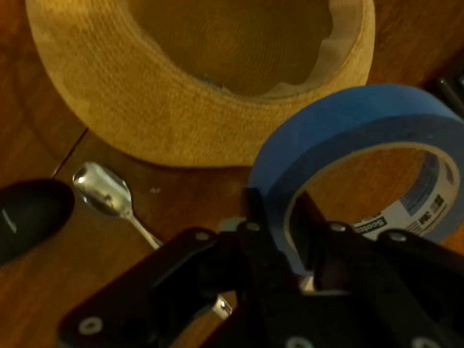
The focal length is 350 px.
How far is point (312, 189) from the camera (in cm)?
38.6
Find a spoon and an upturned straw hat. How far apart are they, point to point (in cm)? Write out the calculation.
Spoon: at (105, 191), depth ≈ 34.4 cm
Upturned straw hat: at (186, 121), depth ≈ 26.1 cm
Difference across the image ≈ 10.1 cm
Depth difference = 34.4 - 26.1 = 8.3 cm
Straight-line distance = √(difference across the image² + depth difference²) = √(10.1² + 8.3²) = 13.1 cm
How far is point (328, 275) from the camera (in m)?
0.112
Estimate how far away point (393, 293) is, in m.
0.087
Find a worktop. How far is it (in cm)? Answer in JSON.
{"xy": [186, 198], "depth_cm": 36.9}
